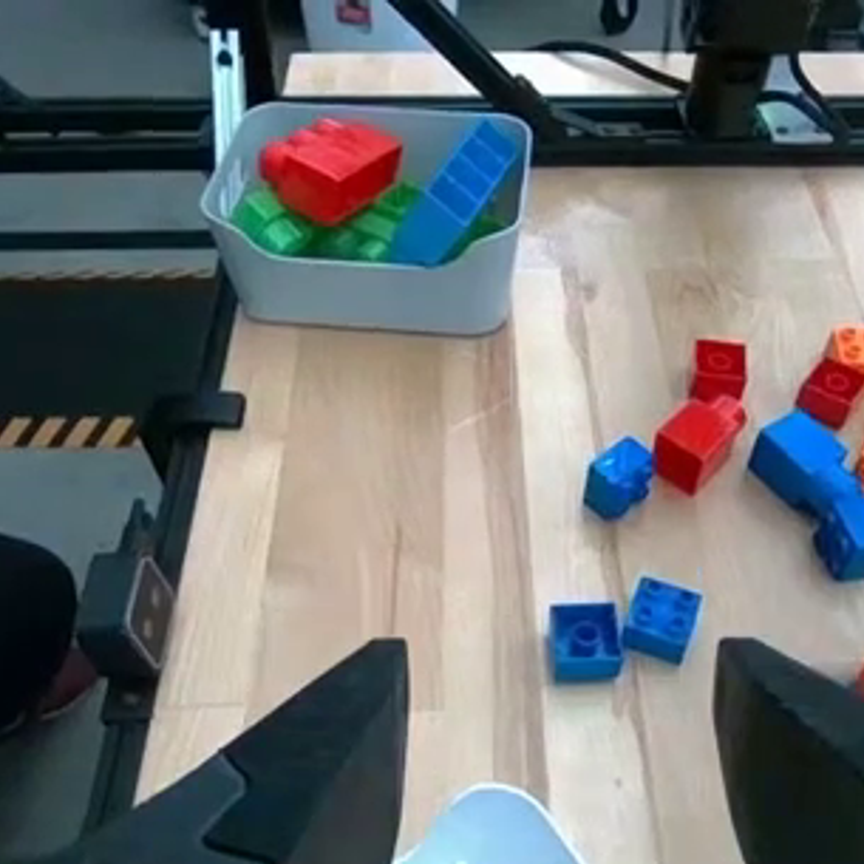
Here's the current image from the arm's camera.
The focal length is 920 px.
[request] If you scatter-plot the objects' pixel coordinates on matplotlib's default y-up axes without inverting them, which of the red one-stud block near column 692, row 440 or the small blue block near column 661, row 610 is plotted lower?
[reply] The red one-stud block
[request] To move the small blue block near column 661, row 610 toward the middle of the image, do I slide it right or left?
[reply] Left
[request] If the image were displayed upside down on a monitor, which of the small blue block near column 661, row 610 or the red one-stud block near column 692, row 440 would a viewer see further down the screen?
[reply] The red one-stud block
